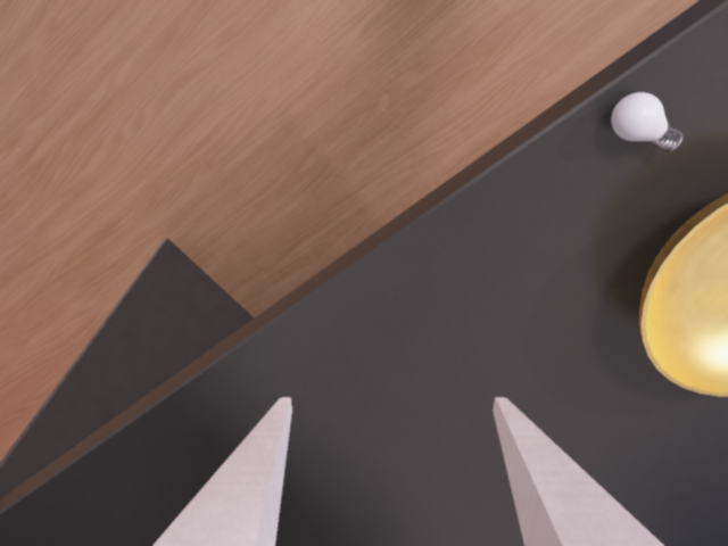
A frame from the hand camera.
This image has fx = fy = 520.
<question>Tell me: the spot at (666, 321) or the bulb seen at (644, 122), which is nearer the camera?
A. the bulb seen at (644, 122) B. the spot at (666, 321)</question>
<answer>A. the bulb seen at (644, 122)</answer>
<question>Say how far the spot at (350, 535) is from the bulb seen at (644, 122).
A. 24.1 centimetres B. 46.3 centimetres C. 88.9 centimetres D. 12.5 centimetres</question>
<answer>B. 46.3 centimetres</answer>
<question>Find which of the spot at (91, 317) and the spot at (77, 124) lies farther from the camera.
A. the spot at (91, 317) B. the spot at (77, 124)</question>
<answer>A. the spot at (91, 317)</answer>
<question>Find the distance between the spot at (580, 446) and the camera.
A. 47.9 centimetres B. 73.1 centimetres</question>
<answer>A. 47.9 centimetres</answer>
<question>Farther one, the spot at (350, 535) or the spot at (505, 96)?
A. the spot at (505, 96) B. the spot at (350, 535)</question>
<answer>A. the spot at (505, 96)</answer>
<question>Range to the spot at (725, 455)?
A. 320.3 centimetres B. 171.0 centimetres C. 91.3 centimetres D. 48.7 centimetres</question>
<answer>D. 48.7 centimetres</answer>
